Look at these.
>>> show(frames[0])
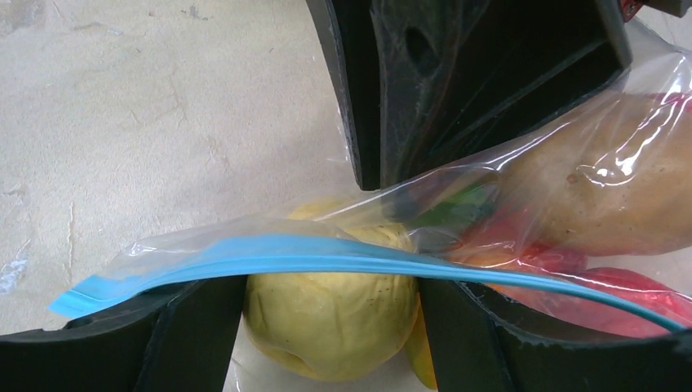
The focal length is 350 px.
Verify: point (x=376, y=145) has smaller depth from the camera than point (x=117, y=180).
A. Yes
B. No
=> A. Yes
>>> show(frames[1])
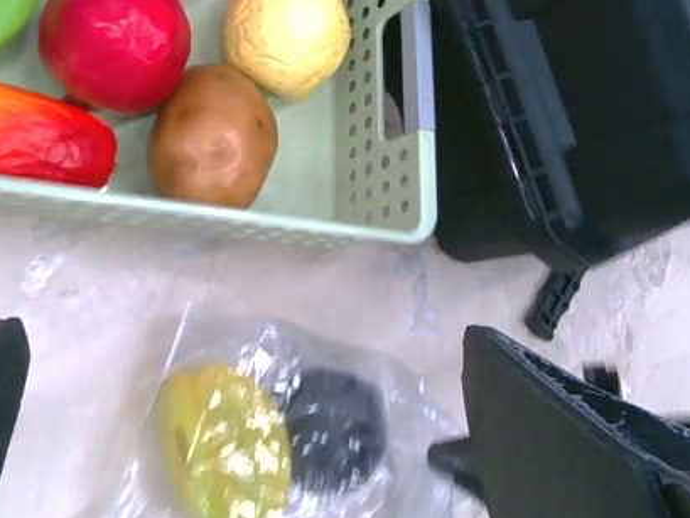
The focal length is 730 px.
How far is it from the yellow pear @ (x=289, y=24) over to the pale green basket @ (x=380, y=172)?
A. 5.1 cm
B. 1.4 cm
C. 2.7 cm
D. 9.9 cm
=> D. 9.9 cm
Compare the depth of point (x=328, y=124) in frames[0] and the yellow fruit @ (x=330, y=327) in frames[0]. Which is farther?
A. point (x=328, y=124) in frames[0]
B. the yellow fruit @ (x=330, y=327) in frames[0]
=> A. point (x=328, y=124) in frames[0]
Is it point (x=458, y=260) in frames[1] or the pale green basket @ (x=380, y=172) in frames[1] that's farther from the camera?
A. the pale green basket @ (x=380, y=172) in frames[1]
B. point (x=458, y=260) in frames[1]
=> B. point (x=458, y=260) in frames[1]
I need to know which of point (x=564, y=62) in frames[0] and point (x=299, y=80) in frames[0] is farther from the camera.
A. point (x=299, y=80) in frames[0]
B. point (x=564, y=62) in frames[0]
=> A. point (x=299, y=80) in frames[0]
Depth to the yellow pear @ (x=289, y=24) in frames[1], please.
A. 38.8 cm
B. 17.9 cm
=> A. 38.8 cm
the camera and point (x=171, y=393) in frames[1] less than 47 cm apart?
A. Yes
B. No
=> A. Yes
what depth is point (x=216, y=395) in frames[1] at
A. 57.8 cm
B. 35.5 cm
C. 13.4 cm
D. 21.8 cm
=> B. 35.5 cm
